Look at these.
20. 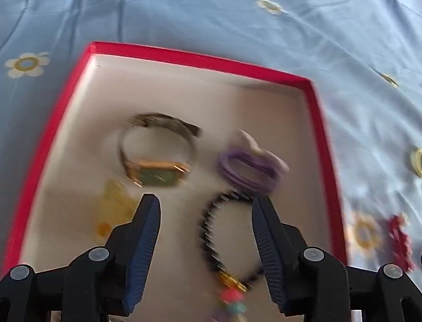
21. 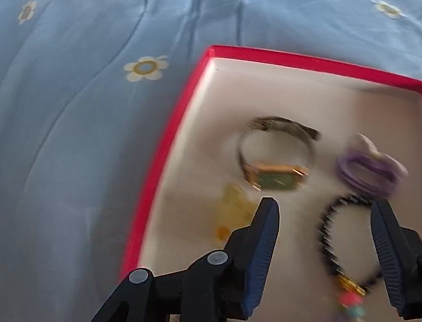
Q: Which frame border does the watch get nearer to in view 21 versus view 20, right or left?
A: Right.
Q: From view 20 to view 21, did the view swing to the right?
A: No.
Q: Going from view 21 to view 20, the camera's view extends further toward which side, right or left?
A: Right.
